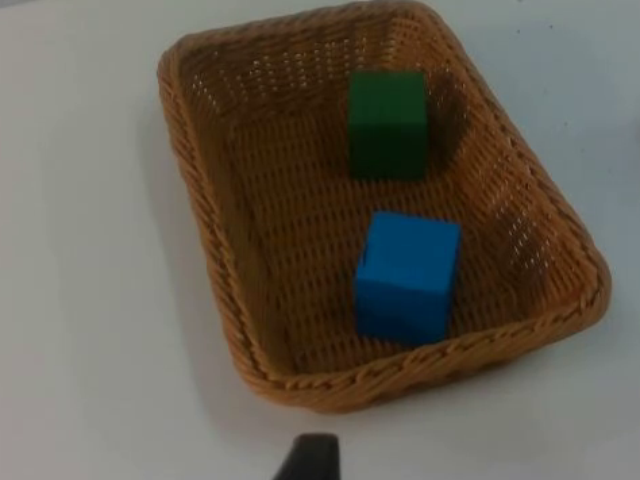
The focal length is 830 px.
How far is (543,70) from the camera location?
24.69 inches

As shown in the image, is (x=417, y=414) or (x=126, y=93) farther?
(x=126, y=93)

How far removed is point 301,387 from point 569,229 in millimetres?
169

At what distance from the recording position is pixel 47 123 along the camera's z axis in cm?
60.8

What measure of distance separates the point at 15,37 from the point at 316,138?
27.7 cm

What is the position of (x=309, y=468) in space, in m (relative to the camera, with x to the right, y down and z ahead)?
(-0.001, 0.028, 0.102)

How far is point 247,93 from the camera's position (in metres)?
0.58

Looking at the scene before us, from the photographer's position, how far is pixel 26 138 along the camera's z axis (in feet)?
1.96

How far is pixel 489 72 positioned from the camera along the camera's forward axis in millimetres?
629

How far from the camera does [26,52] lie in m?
0.67

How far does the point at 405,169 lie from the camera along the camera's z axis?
532mm

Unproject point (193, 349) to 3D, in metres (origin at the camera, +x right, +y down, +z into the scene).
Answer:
(-0.071, 0.062, 0.473)

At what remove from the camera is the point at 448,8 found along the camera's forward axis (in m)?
0.69

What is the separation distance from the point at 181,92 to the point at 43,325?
161mm

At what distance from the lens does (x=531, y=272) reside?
0.47 metres

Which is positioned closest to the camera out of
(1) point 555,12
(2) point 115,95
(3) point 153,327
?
(3) point 153,327

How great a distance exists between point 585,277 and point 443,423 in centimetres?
10.6

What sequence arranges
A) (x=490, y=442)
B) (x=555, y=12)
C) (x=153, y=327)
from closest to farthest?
1. (x=490, y=442)
2. (x=153, y=327)
3. (x=555, y=12)

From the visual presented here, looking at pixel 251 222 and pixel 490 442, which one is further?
pixel 251 222

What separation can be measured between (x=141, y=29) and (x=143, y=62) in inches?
1.79

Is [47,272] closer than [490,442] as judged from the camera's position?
No

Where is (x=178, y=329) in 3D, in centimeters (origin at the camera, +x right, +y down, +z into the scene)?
(-8.1, 5.2, 48.3)

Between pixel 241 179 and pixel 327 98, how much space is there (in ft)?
0.32
